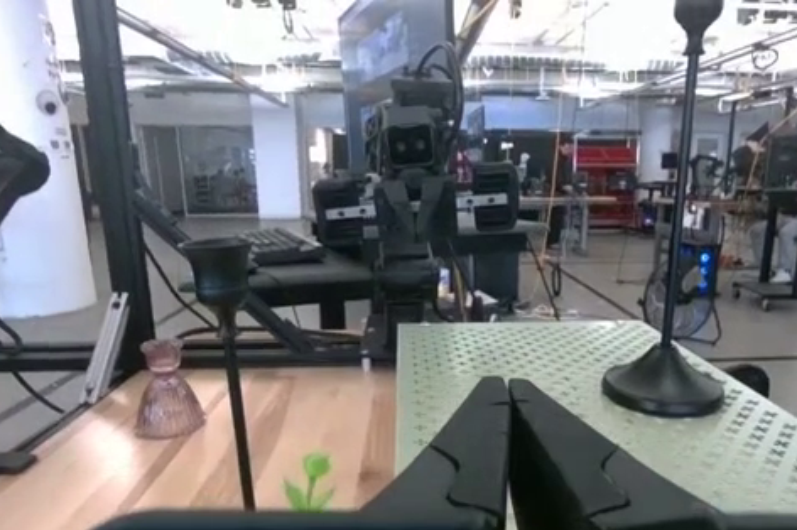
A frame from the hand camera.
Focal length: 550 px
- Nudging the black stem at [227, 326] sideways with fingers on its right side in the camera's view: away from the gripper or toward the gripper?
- away from the gripper
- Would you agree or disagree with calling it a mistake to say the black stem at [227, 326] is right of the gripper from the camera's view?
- agree
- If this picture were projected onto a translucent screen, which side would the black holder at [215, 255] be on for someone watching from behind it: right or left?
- right
